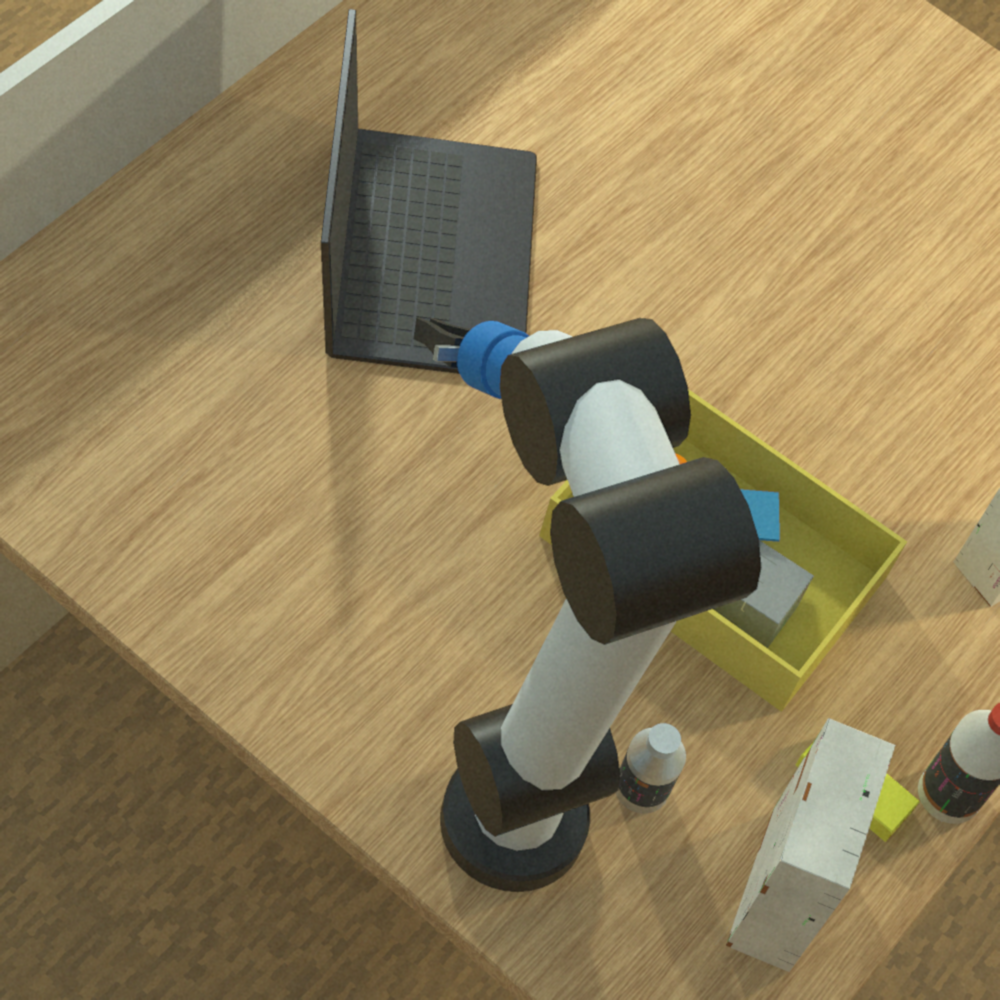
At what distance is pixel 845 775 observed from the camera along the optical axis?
1.982 meters

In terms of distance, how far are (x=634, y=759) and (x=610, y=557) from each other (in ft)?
1.927

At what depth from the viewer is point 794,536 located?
234.8 cm

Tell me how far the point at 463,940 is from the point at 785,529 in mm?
562

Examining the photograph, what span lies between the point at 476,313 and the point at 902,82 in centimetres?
64.1

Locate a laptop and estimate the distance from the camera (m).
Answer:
(419,235), 2.467 m

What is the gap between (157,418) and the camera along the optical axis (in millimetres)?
2319

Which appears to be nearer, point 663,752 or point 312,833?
point 663,752

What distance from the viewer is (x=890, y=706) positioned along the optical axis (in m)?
2.264

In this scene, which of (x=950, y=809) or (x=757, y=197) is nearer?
(x=950, y=809)

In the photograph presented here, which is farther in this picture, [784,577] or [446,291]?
[446,291]

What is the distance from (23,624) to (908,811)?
1367 millimetres

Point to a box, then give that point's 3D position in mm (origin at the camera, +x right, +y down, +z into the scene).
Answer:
[811,845], at (265, 294, 1944)

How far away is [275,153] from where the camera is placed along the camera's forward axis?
8.249ft

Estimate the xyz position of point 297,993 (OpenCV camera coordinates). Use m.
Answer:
(-0.260, 0.634, 2.937)

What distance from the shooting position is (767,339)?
2.476 m

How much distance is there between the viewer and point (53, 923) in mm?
2940

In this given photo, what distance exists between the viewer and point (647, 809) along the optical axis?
2.160m

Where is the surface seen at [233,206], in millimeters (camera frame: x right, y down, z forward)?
(-288, -317, 2469)
